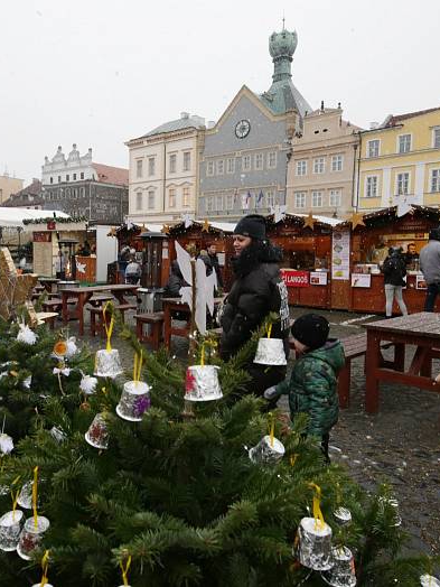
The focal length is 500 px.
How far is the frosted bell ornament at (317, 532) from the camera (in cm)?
128.3
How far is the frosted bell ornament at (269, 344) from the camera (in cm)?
188.2
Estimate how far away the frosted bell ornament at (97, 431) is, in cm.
157.7
